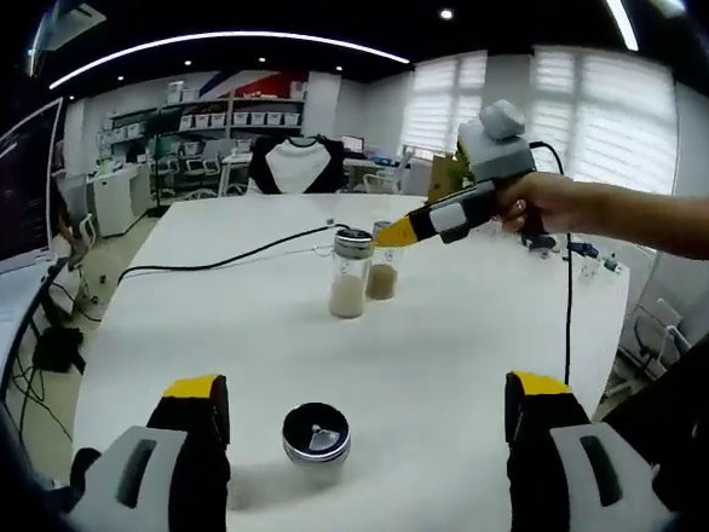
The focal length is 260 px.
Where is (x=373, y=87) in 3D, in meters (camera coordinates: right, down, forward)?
(0.343, -3.790, 4.442)

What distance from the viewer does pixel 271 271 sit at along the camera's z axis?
46.7cm

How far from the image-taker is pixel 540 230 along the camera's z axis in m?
0.202

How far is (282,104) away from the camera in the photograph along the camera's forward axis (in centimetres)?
398.0

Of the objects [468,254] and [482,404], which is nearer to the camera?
[482,404]

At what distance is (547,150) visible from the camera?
1.764 m

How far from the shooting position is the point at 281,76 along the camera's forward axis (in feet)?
12.349

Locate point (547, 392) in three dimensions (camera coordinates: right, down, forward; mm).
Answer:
(75, 50, 69)

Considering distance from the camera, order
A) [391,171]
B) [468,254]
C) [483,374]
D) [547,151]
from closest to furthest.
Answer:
[483,374]
[468,254]
[547,151]
[391,171]

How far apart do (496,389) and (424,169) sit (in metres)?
2.606

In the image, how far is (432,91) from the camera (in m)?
3.071

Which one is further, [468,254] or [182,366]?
[468,254]

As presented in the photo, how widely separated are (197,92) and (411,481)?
5.484m

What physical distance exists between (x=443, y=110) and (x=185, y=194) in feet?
13.950

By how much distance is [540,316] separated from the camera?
0.421 meters

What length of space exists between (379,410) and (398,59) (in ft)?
14.981

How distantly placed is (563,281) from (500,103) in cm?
70.1

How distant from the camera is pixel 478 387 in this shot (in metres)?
0.267

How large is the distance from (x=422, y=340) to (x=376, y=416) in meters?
0.146

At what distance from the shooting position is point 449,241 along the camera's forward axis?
9.37 inches

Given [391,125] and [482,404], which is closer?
[482,404]

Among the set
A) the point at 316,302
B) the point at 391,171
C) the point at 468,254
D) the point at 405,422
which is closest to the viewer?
the point at 405,422

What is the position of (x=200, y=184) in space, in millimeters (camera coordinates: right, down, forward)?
(-2533, -1319, 3454)
